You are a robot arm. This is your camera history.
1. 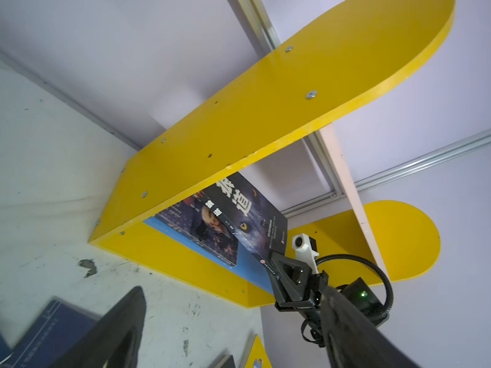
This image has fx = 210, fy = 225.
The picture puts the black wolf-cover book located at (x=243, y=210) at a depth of 15 inches.
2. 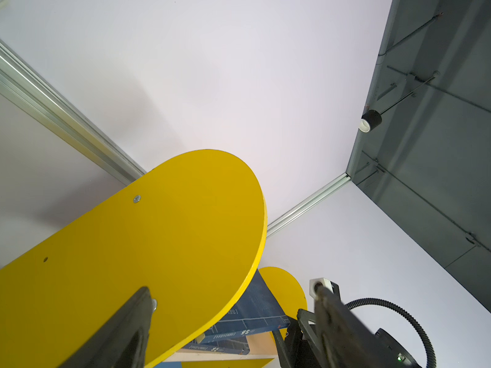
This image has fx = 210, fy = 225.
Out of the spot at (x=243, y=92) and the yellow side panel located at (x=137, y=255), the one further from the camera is the spot at (x=243, y=92).
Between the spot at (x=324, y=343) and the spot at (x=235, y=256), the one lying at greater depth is the spot at (x=235, y=256).
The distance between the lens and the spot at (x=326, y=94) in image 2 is 19 inches.
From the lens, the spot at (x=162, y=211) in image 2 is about 9 inches away.
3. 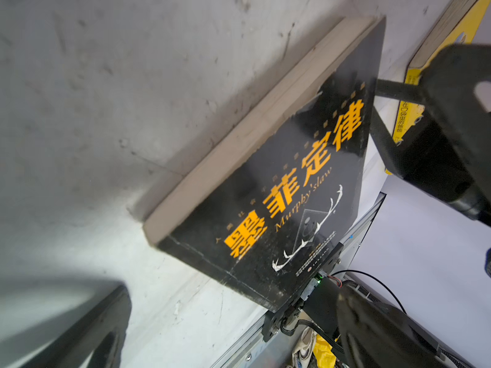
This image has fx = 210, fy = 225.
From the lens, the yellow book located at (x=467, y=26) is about 10 inches away.
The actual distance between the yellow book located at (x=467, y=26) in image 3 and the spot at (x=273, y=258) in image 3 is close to 13 inches.
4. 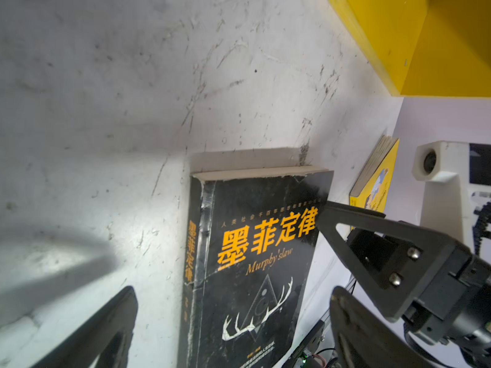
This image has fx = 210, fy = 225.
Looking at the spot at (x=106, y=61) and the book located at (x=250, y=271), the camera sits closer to the spot at (x=106, y=61).
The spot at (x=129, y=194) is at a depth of 4 inches.
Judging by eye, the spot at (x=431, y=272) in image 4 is 6 inches from the camera.
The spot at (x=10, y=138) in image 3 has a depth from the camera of 2 inches.
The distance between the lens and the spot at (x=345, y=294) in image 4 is 4 inches.
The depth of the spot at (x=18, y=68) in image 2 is 8 inches.
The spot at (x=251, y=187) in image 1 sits 18 inches from the camera.
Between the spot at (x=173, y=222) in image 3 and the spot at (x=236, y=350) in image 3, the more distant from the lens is the spot at (x=236, y=350) in image 3.
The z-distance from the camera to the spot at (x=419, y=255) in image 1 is 20 inches.
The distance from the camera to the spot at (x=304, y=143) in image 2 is 22 inches.
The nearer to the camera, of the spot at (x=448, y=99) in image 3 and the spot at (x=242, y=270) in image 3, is the spot at (x=448, y=99) in image 3.
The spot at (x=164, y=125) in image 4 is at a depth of 4 inches.
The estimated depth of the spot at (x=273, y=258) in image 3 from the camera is 6 inches.
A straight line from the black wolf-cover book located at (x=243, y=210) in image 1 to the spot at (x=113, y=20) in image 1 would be 15 inches long.
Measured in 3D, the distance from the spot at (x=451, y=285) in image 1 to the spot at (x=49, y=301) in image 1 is 34 inches.
